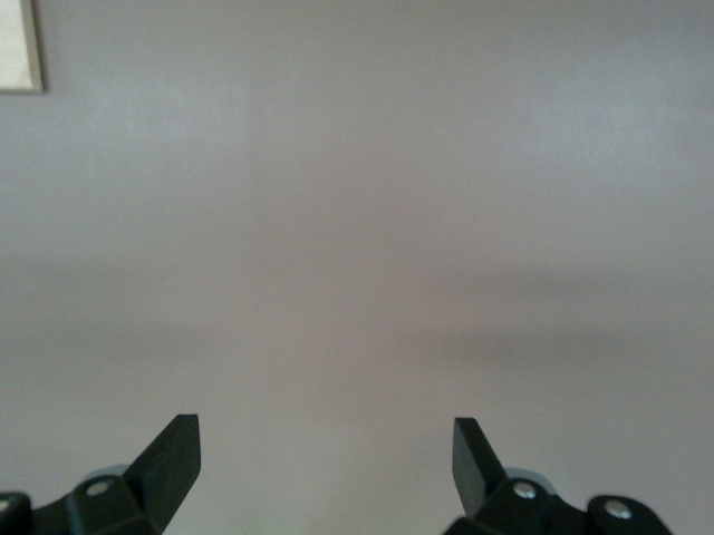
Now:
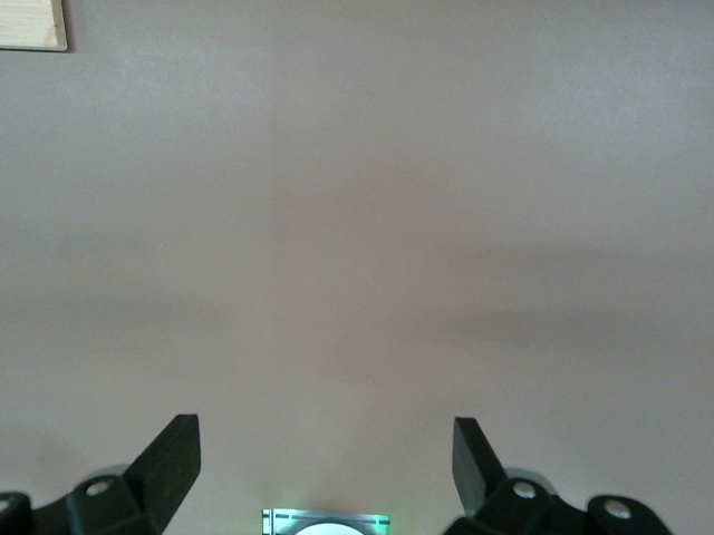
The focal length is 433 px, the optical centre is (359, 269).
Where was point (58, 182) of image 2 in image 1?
[30, 223]
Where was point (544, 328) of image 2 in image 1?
[535, 363]
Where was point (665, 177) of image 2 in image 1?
[648, 207]
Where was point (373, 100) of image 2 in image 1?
[352, 137]
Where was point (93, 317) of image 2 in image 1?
[64, 362]
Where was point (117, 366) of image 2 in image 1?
[90, 414]
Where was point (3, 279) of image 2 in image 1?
out of view
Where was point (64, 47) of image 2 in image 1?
[39, 89]
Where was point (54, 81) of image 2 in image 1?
[28, 123]
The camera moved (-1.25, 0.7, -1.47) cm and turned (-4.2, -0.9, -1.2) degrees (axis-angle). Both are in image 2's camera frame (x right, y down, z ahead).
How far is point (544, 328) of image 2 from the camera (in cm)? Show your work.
In image 1: (535, 363)
Lens distortion: small
Without the rotation = (535, 363) rotated by (4.2, 0.9, 1.2) degrees = (539, 334)
Shift in y = 334 − 328 = 6 px, too small to triangulate
Depth by eye ≈ 56.5 cm
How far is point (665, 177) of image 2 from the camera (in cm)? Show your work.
In image 1: (648, 207)
Lens distortion: small
Without the rotation = (648, 207) rotated by (4.2, 0.9, 1.2) degrees = (663, 180)
Shift in y = 180 − 177 = 3 px, too small to triangulate
Depth by eye ≈ 50.8 cm
